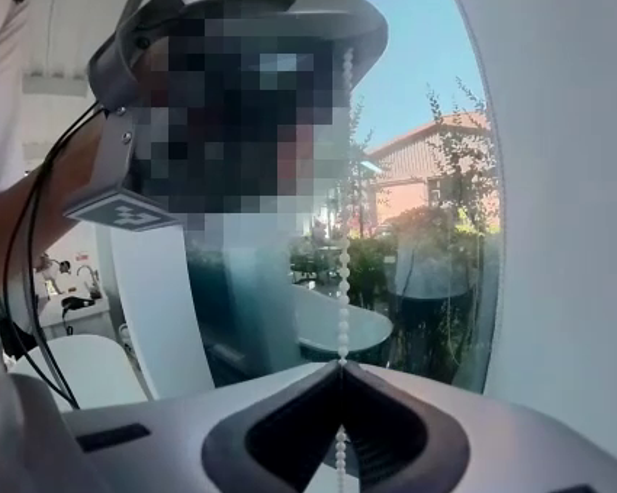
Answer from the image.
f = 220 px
Depth reading at the spot at <246, 405>?
About 0.067 metres.
the depth at the spot at <163, 284>?
About 0.617 metres.
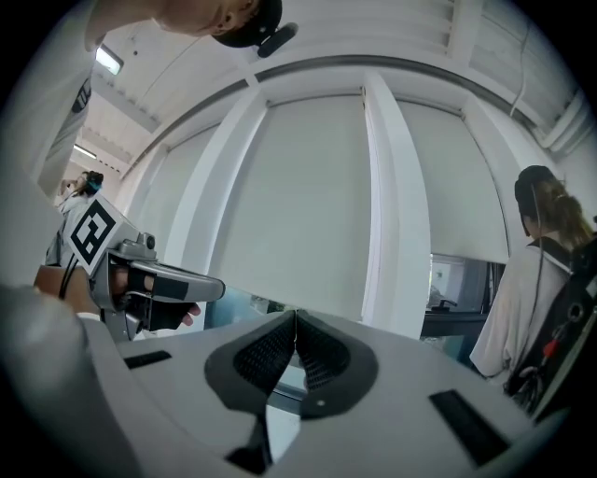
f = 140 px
Depth reading at the spot at <317, 126>?
About 0.714 metres.
the depth at the spot at <218, 246>?
About 0.693 metres.
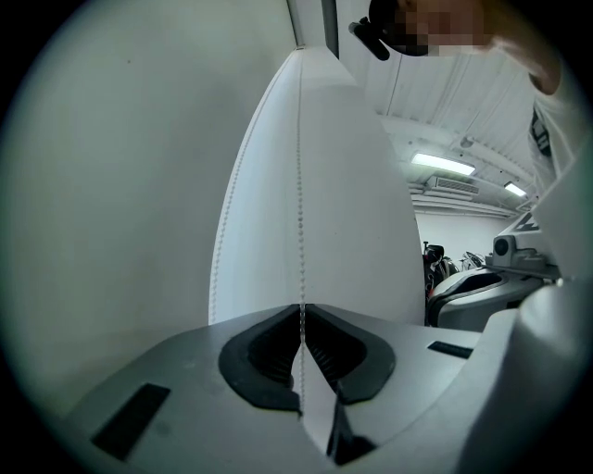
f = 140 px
Depth reading at the spot at <388, 118>?
About 1.120 metres.
the depth at the spot at <397, 139>?
About 1.415 metres.
